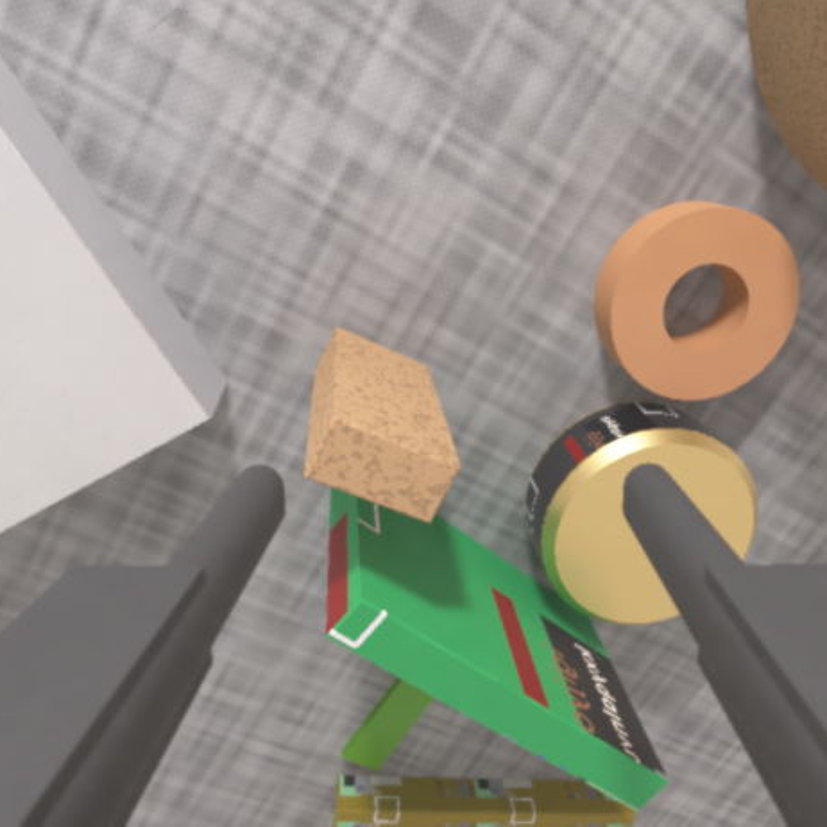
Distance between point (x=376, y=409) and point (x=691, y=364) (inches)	5.0
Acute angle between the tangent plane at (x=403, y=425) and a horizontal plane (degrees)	90
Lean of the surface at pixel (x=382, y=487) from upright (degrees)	90
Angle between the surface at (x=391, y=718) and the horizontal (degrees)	0
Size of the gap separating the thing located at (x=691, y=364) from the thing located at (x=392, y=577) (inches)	3.6
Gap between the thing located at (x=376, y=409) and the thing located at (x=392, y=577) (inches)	1.1
